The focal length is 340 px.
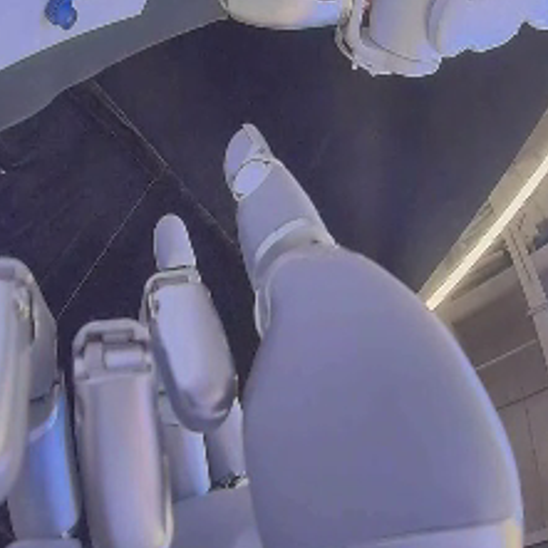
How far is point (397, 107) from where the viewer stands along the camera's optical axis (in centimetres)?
109.9

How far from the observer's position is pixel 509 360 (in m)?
2.444

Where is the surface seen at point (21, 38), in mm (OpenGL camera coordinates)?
(-199, 152, -196)

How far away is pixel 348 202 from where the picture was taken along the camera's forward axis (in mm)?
1279

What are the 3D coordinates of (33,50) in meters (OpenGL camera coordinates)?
(-0.207, 0.157, -0.222)

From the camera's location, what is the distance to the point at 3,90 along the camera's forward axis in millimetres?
219

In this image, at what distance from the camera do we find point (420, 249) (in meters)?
1.381

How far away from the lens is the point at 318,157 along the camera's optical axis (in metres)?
1.188

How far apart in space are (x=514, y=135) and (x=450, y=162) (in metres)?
0.324

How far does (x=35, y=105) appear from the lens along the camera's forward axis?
285 mm

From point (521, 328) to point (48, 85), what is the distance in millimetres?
3158

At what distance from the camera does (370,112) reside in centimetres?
111.0

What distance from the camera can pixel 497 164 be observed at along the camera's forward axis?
1196 millimetres

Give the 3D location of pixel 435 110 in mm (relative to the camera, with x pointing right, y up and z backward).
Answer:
(594, 485, -1104)
